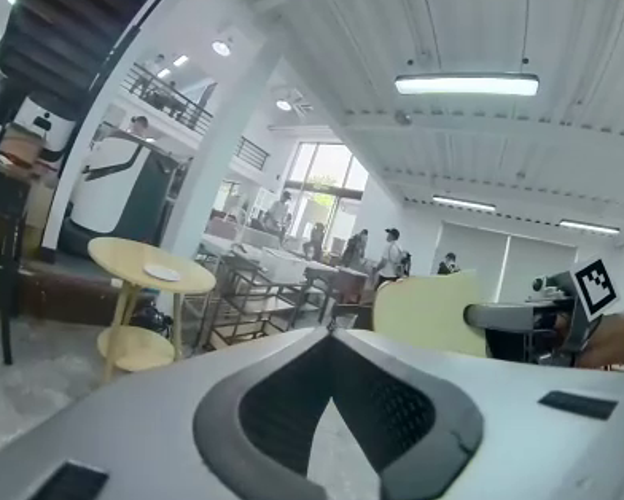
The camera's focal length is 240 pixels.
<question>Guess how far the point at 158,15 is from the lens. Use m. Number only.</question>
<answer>1.08</answer>
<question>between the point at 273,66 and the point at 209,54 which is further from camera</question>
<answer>point at 209,54</answer>
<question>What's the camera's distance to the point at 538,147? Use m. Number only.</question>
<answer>2.00</answer>
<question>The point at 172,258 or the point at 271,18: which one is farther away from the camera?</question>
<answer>point at 271,18</answer>
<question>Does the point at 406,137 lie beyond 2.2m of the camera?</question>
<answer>yes</answer>
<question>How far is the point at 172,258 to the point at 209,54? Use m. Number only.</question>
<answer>7.24</answer>
